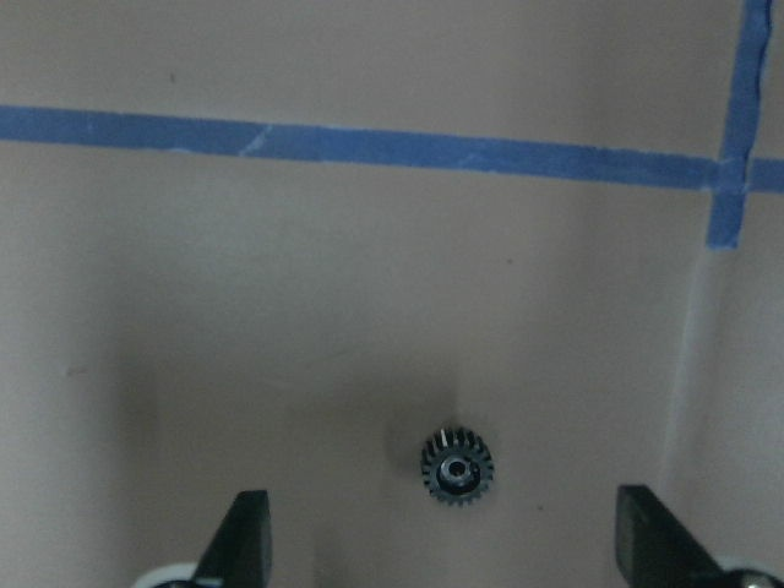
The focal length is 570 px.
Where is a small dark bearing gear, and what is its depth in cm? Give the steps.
Location: (458, 468)
Endpoints: (457, 428), (457, 504)
Span in the image = 504 - 428 = 76 px
Real span ≈ 2.3 cm
Depth = focal length · real span / span in the image = 570 · 2.3 / 76 = 17.2 cm
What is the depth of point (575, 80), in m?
0.152
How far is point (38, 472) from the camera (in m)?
0.169
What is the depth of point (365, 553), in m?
0.175
